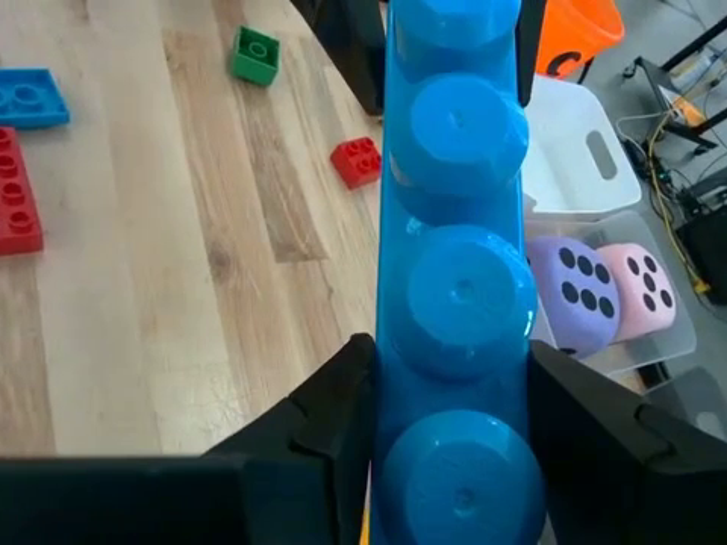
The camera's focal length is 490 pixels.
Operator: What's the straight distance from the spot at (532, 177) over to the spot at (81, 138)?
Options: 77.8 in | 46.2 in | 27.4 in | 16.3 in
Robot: 16.3 in
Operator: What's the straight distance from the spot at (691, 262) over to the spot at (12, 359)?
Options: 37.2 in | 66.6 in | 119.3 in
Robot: 119.3 in
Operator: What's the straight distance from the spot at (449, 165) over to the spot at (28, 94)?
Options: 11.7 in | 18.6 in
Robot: 11.7 in
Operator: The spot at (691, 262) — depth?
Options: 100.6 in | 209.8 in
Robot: 100.6 in
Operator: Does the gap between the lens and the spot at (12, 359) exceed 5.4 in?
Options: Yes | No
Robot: Yes
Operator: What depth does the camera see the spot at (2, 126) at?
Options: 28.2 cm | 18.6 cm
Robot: 28.2 cm
